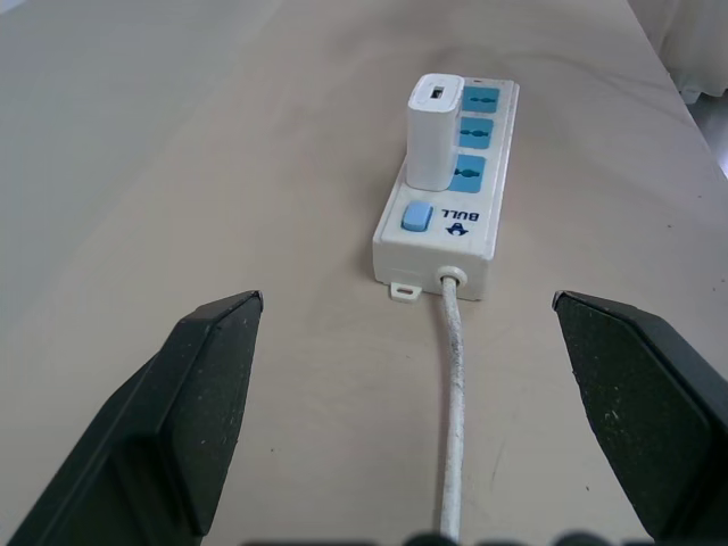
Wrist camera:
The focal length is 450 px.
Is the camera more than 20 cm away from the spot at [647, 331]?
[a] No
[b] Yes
[a]
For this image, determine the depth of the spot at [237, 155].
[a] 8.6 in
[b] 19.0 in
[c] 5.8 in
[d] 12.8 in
[d]
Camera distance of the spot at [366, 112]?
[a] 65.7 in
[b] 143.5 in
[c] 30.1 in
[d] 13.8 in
[d]
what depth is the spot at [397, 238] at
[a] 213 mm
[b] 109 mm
[a]
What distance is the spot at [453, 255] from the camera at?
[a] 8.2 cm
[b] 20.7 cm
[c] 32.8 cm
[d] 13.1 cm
[b]
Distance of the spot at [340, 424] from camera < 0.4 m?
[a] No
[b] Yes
[b]
